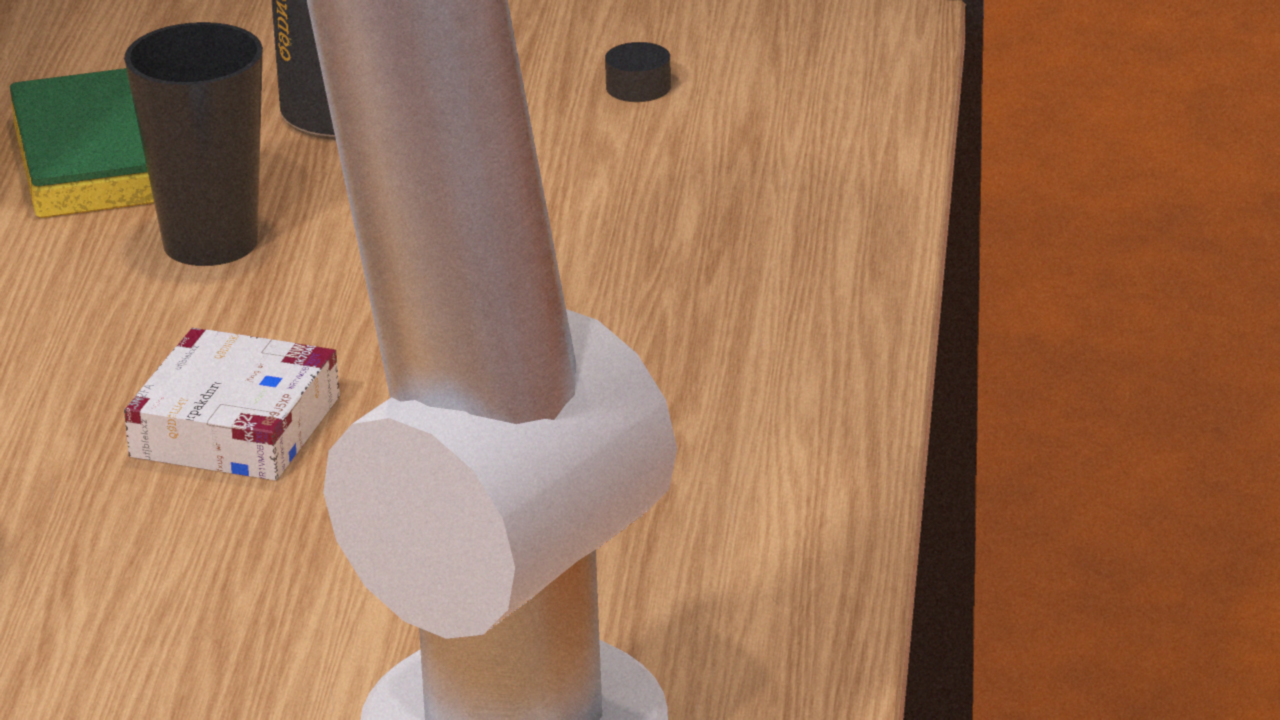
(1) what depth is the sponge at 80,143 at
Use feet. No need to be exact. Answer in a sentence.
Solution: Looking through the camera, the sponge at 80,143 is about 8 ft away.
(2) Please determine how far apart the sponge at 80,143 and the cap at 638,71 are. Use feet. No need to be exact. Answer in a sentence.
Solution: Between the sponge at 80,143 and the cap at 638,71, the distance is 1 ft.
(3) Tell me the distance from the camera to the box at 232,403. Use feet. No need to be exact. Answer in a sentence.
Solution: Looking through the camera, the box at 232,403 is about 7 ft away.
(4) Verify: the cap at 638,71 has smaller depth from the camera than the point at 510,611. Write 1 for yes and 0 for no.
Solution: 0
(5) Give me the range from the camera to the cup at 200,136. Use feet. No need to be exact. Answer in a sentence.
Solution: The cup at 200,136 appears at a camera distance of 7 ft.
(6) Tell me the depth offset from the point at 221,141 to the point at 1089,687. Use feet. No need to be exact. Answer in a sentence.
Solution: The front-to-back separation from the point at 221,141 back to the point at 1089,687 is 3 ft.
